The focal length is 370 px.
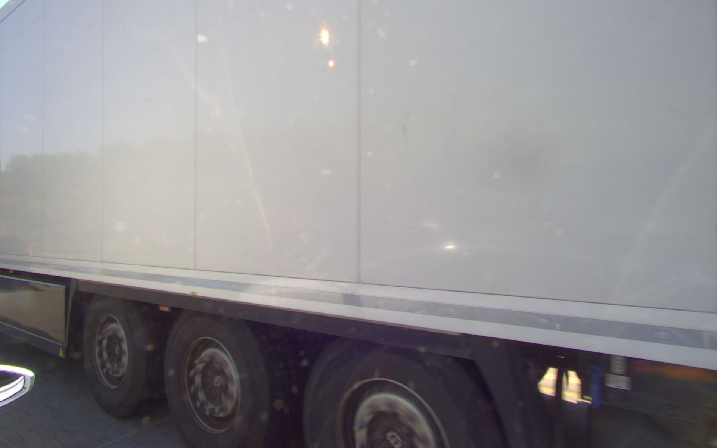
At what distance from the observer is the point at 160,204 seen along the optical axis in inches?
97.7

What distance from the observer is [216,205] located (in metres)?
2.19

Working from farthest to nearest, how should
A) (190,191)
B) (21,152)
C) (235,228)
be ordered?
(21,152)
(190,191)
(235,228)

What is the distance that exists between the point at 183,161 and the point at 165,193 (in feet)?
0.88

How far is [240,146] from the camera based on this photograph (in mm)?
2073

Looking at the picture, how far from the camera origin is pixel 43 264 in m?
3.56

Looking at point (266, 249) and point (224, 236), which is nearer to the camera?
point (266, 249)

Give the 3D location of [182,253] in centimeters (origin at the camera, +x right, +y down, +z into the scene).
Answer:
(-112, 14, 232)

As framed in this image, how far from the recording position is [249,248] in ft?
6.69

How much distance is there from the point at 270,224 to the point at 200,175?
647mm

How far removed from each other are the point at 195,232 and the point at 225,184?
0.40 m

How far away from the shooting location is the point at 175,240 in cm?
239

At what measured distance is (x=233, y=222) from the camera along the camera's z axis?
83.4 inches

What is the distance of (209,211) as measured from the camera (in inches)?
87.3

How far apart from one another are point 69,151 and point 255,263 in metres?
2.48

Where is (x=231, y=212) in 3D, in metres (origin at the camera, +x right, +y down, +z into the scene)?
(-0.74, -0.10, 2.13)

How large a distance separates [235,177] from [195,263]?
592 mm

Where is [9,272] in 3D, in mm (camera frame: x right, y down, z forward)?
(-4568, 522, 4795)

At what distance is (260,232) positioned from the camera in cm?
202

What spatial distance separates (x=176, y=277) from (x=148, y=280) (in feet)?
0.63

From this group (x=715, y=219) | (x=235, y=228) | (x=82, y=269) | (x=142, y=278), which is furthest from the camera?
(x=82, y=269)

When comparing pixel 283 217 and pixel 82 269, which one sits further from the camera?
pixel 82 269
